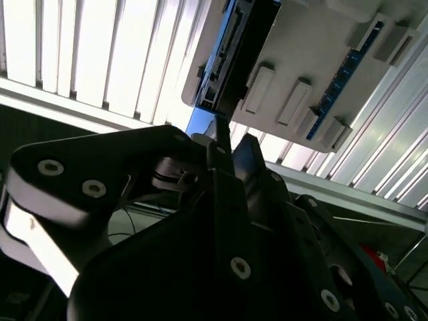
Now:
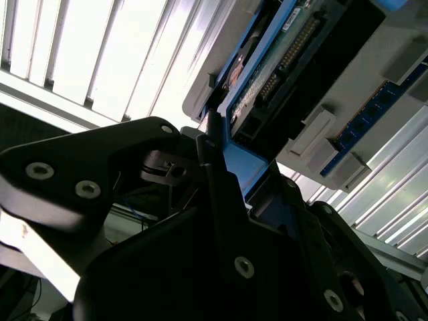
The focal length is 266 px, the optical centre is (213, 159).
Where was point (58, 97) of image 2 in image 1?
[81, 103]
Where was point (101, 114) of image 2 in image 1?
[116, 113]
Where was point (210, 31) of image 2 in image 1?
[195, 29]
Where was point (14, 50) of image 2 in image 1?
[44, 71]
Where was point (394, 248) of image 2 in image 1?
[394, 202]
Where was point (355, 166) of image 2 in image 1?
[336, 127]
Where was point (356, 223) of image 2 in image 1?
[354, 182]
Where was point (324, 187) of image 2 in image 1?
[315, 151]
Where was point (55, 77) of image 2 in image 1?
[77, 88]
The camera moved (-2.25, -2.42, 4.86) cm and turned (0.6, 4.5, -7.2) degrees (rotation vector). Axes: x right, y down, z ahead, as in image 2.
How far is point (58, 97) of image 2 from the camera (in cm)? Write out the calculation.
Same point in image 1: (81, 103)
Lens distortion: small
Without the rotation = (81, 103) rotated by (-0.6, -4.5, 7.2) degrees = (63, 86)
Disparity in y = 86 − 97 = -11 px
Pixels from centre = 86 − 159 = -73 px
Depth = (focal length × move down − pixels from centre × move ahead) / disparity = (266 × (-2.42) − (-73) × 4.86) / (-11) = (-643.72 − (-354.78)) / (-11) = -288.94 / (-11) = 26.3 cm
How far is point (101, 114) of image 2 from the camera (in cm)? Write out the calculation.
Same point in image 1: (116, 113)
Lens distortion: small
Without the rotation = (116, 113) rotated by (-0.6, -4.5, 7.2) degrees = (99, 101)
Disparity in y = 101 − 114 = -13 px
Pixels from centre = 101 − 159 = -58 px
Depth = (focal length × move down − pixels from centre × move ahead) / disparity = (266 × (-2.42) − (-58) × 4.86) / (-13) = (-643.72 − (-281.88)) / (-13) = -361.84 / (-13) = 27.8 cm
